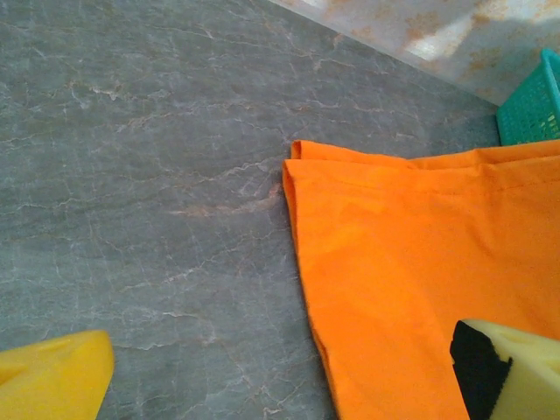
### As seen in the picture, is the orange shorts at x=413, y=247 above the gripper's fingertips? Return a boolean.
True

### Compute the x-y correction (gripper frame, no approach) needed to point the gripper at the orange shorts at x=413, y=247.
Right by 14.4 cm and down by 12.5 cm

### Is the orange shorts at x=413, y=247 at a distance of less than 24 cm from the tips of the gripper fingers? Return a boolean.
False

